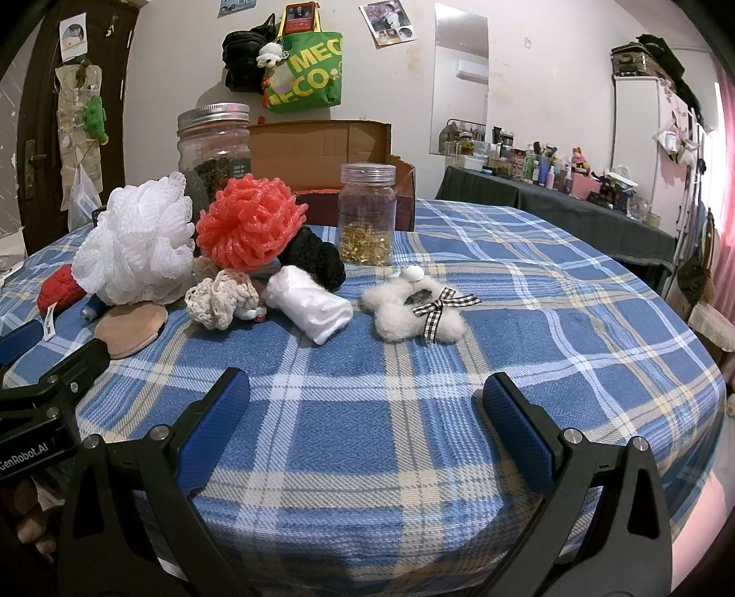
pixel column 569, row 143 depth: 1170 mm
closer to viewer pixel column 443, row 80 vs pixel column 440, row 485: Pixel column 440, row 485
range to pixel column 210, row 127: 142 mm
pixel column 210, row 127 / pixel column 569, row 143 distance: 1832 mm
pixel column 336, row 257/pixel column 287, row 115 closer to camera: Pixel column 336, row 257
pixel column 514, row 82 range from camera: 1029 mm
